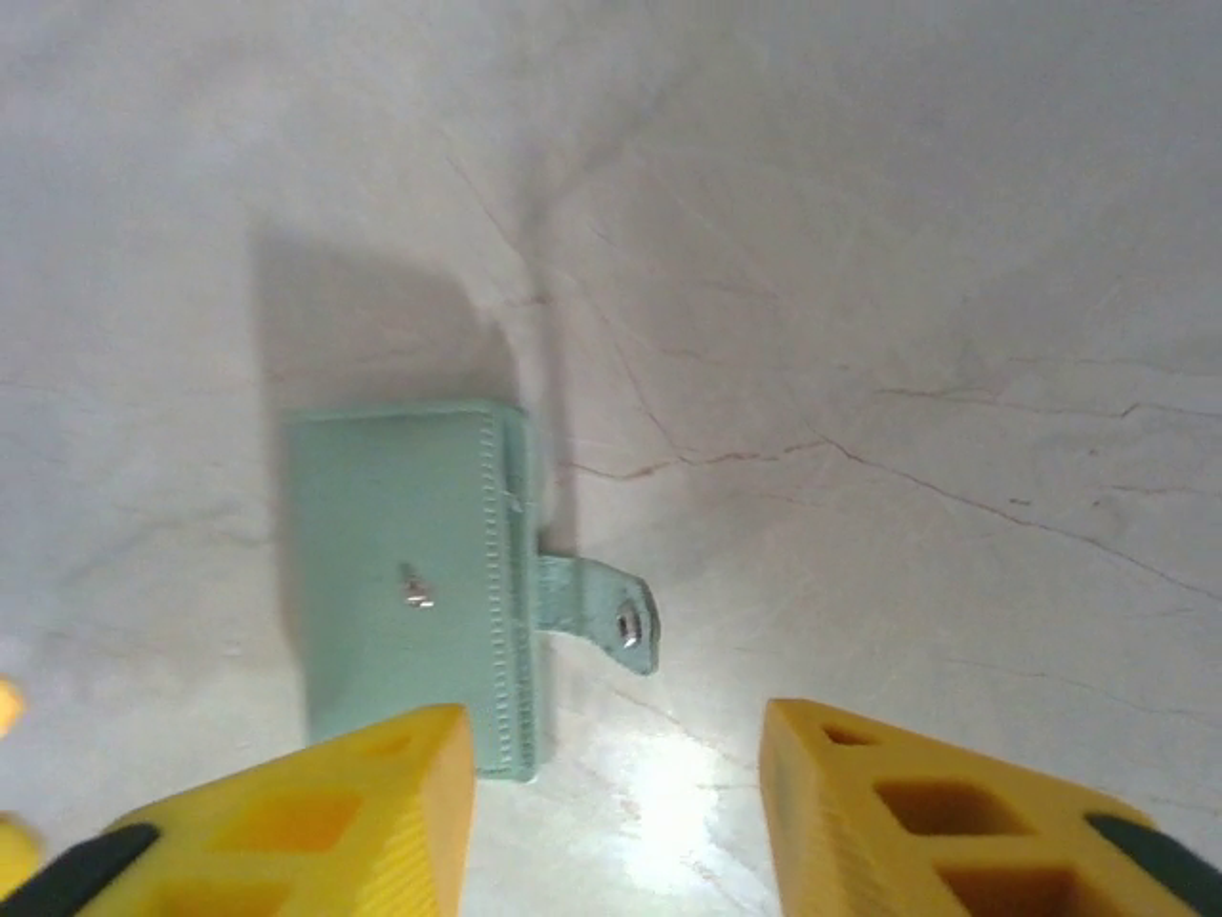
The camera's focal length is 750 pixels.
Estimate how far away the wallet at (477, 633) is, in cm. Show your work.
Real span: about 10.4 cm
Endpoints: (455, 403), (492, 775)
Apparent span = sqrt((492 - 455)^2 + (775 - 403)^2) = 374 px
Distance = focal length * real span / apparent span = 750 * 10.4 / 374 = 20.9 cm
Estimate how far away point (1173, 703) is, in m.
0.155
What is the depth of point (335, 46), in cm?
22.3
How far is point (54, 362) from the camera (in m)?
0.280
